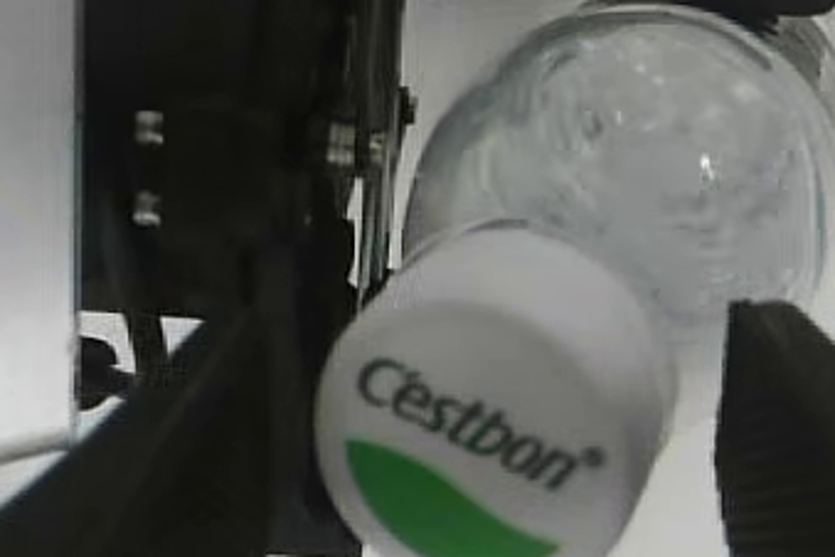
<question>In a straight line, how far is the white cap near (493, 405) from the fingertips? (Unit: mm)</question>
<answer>5 mm</answer>
